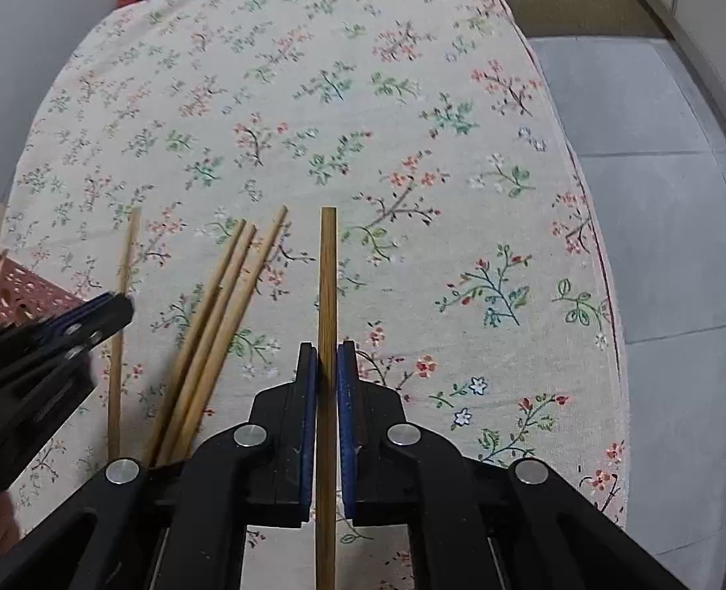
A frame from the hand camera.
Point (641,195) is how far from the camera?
That's 510mm.
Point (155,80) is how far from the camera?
That's 384mm.
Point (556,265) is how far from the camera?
That's 207mm.
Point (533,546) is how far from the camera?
That's 51mm.
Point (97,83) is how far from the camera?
That's 425mm.
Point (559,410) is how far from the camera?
That's 183mm.
